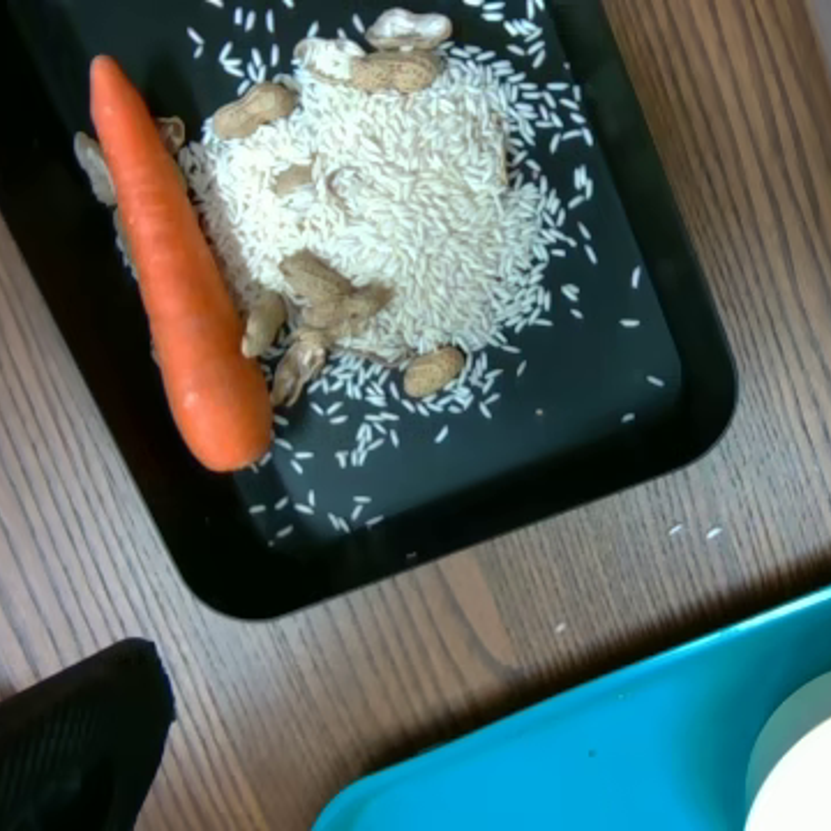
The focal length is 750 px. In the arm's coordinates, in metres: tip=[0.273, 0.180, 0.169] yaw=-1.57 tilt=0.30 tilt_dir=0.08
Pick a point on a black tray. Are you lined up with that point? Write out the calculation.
Black tray: at (536, 460)
Spot straight below the gripper: (535, 438)
Offset right in the image ≈ 0.001 m
Offset up in the image ≈ -0.008 m
Image right, in the arm's axes = (cos(yaw), sin(yaw)) = (cos(-1.57), sin(-1.57)) = (0.001, -1.000)
Image up, in the arm's axes = (-sin(yaw), cos(yaw)) = (1.000, 0.001)
Move = offset right × image right + offset up × image up = 0.001 × (0.001, -1.000) + (-0.008) × (1.000, 0.001) = (-0.008, -0.001) m
Goal = tip + move = (0.273, 0.180) + (-0.008, -0.001) = (0.265, 0.179) m
Distance to move = √((-0.008)² + (-0.001)²) = 0.008 m
Lined up (within 0.02 m)? 0.008 < 0.02, so yes
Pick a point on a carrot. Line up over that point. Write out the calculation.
Carrot: at (213, 379)
Spot straight below the gripper: (535, 438)
Offset right in the image ≈ -0.103 m
Offset up in the image ≈ 0.023 m
Image right, in the arm's axes = (cos(yaw), sin(yaw)) = (cos(-1.57), sin(-1.57)) = (0.001, -1.000)
Image up, in the arm's axes = (-sin(yaw), cos(yaw)) = (1.000, 0.001)
Move = offset right × image right + offset up × image up = -0.103 × (0.001, -1.000) + 0.023 × (1.000, 0.001) = (0.023, 0.103) m
Goal = tip + move = (0.273, 0.180) + (0.023, 0.103) = (0.296, 0.283) m
Distance to move = √(0.023² + 0.103²) = 0.106 m
Lined up to begin with (within 0.02 m)? 0.106 ≥ 0.02, so no
